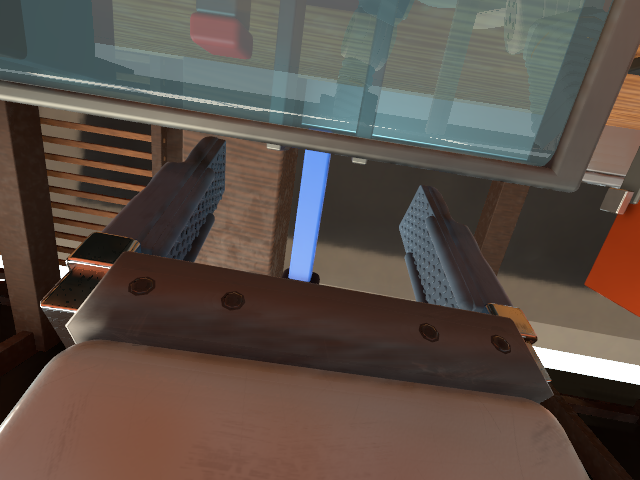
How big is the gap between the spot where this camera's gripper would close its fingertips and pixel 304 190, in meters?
0.14

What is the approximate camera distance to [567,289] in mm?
4739

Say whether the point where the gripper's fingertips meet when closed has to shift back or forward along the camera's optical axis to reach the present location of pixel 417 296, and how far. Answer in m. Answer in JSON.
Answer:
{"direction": "back", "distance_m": 0.028}

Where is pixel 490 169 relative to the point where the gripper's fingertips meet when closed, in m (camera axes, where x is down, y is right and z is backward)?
(0.006, 0.050, 0.063)

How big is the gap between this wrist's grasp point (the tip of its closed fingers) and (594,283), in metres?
0.46

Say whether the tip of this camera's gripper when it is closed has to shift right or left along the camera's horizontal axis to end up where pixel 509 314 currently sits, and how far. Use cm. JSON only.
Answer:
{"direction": "right", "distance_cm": 5.6}

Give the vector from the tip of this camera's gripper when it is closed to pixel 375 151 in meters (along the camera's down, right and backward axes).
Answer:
(0.000, 0.016, 0.061)

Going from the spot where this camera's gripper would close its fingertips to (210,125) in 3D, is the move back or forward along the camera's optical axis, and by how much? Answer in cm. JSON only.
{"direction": "back", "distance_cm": 6.0}

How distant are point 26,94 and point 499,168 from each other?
14.7cm

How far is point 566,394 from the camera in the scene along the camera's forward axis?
3783mm

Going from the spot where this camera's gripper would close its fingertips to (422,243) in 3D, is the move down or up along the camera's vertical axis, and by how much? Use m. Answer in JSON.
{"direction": "down", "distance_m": 0.028}

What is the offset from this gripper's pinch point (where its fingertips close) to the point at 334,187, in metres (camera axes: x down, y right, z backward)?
(-0.778, 0.222, -4.420)

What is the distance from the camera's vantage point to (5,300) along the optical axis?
3.79m

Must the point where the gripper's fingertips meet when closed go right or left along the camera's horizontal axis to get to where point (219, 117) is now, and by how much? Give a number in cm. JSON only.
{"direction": "left", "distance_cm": 3.1}

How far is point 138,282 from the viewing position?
59 mm

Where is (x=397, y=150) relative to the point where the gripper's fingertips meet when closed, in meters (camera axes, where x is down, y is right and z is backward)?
(0.000, 0.023, 0.062)

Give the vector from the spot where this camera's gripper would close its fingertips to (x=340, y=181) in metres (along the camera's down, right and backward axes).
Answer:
(-0.863, 0.311, -4.385)

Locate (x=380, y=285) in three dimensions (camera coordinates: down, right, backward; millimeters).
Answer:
(762, 1013, -4995)
